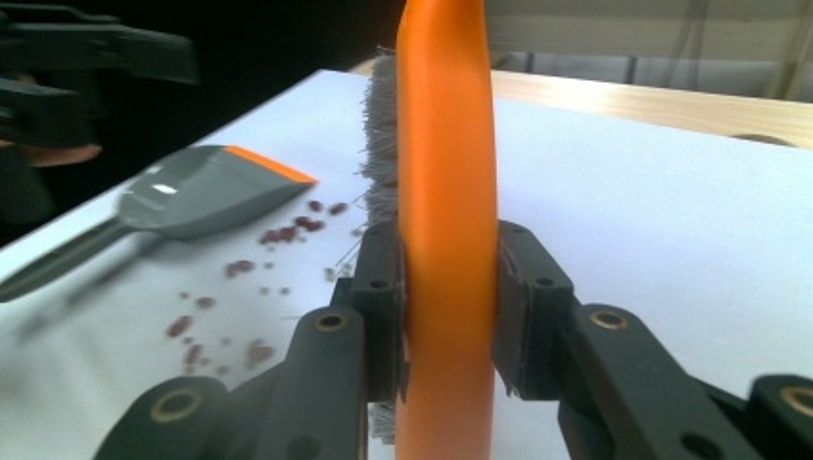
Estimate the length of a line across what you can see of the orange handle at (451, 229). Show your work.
True size ~ 2.0 cm
Edges: (400, 229), (494, 230)
Apparent size = sqrt((494 - 400)**2 + (230 - 229)**2) = 94 px
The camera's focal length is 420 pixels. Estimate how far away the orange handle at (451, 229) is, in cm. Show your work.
Distance from the camera = focal length * true size / apparent size = 420 * 2.0 / 94 = 8.9 cm
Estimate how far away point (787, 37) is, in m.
1.067
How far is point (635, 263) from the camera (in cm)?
24.5
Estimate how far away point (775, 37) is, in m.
1.077
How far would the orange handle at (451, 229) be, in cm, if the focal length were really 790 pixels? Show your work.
Distance from the camera = focal length * true size / apparent size = 790 * 2.0 / 94 = 16.8 cm
